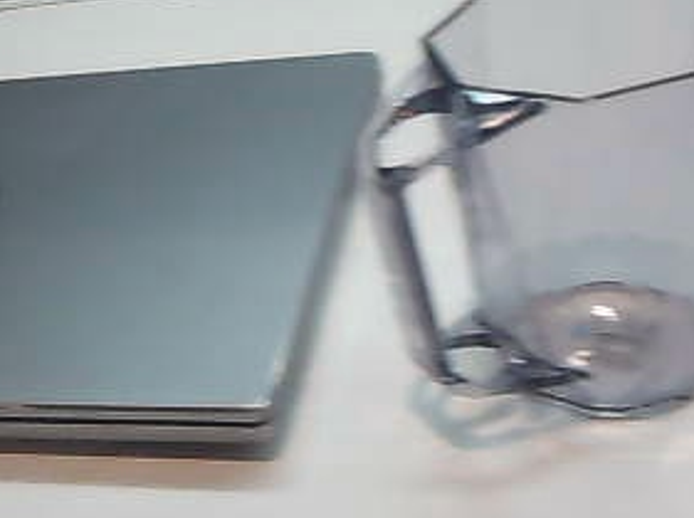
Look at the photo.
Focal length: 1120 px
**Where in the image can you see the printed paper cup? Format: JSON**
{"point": null}

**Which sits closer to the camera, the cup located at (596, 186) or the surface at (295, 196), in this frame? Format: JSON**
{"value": "cup located at (596, 186)"}

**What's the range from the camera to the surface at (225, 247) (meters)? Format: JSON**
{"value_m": 0.380}

